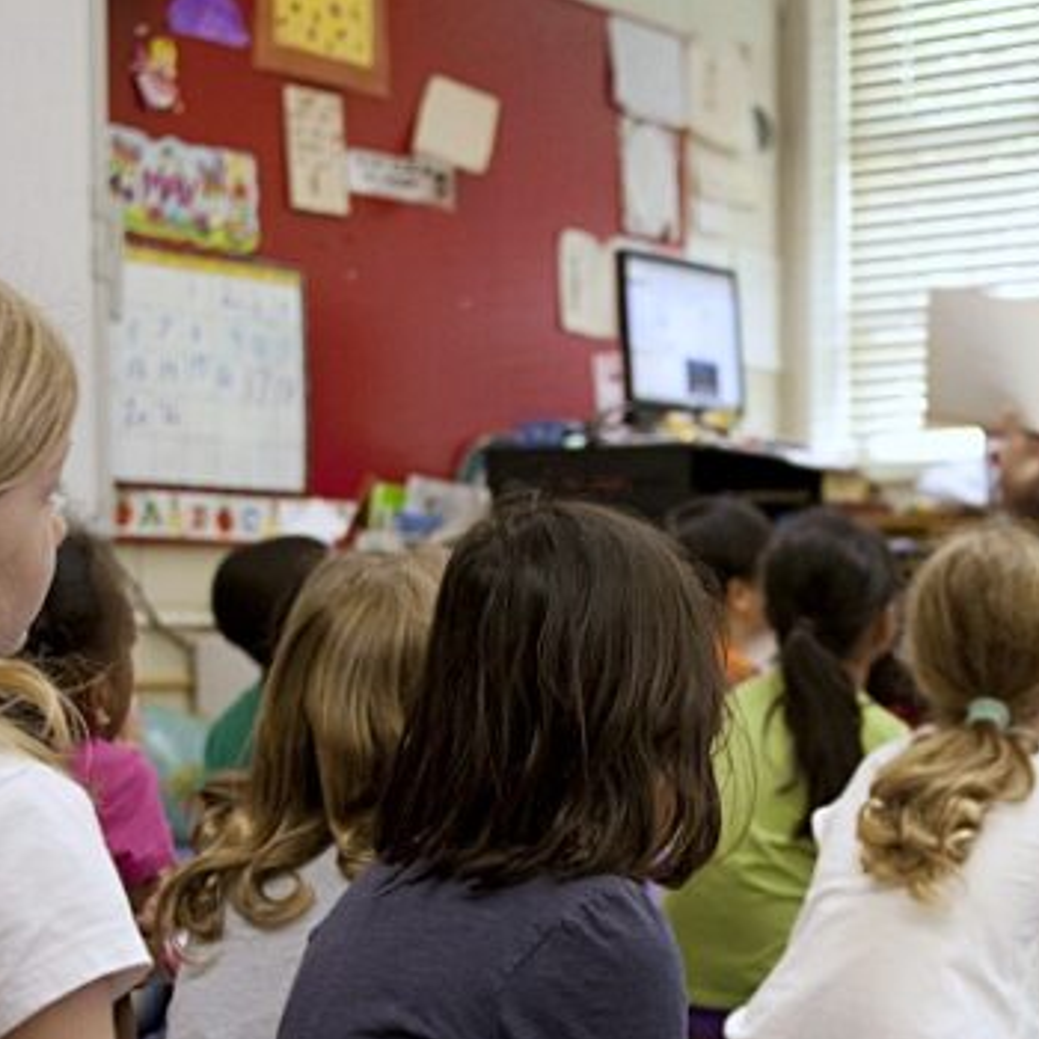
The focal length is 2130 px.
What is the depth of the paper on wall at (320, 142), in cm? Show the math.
Edge pixels: (311, 87), (319, 215)
Real size ≈ 24.3 cm
Size in the image = √((319 - 311)² + (215 - 87)²) = 128 px
Distance from the camera = focal length · real size / size in the image = 2130 · 24.3 / 128 = 404.4 cm
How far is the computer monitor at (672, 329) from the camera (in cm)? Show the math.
Edge pixels: (681, 258), (683, 411)
Real size ≈ 32.0 cm
Size in the image = √((683 - 681)² + (411 - 258)²) = 153 px
Distance from the camera = focal length · real size / size in the image = 2130 · 32.0 / 153 = 445.5 cm
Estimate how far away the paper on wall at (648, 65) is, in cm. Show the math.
Edge pixels: (648, 26), (648, 123)
Real size ≈ 21.6 cm
Size in the image = 123 - 26 = 97 px
Distance from the camera = focal length · real size / size in the image = 2130 · 21.6 / 97 = 474.3 cm
